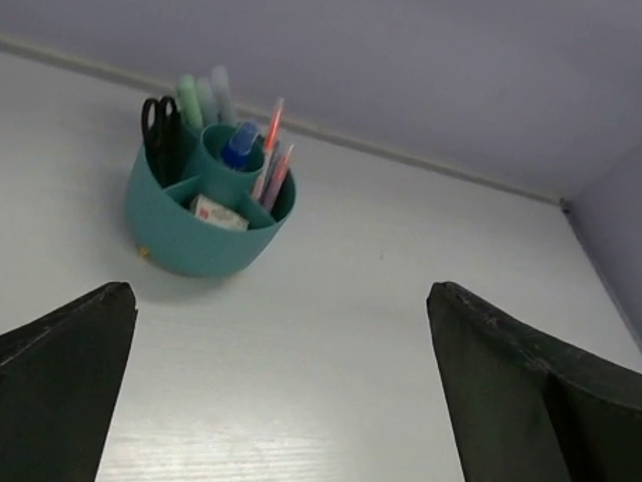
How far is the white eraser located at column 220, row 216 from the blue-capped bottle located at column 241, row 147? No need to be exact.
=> 6cm
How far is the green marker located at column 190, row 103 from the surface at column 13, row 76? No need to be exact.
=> 22cm
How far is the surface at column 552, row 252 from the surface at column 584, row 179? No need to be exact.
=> 22cm
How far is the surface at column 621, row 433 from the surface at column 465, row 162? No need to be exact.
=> 90cm
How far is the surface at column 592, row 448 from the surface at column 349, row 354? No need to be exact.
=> 50cm
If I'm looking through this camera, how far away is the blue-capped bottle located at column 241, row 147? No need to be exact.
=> 47cm
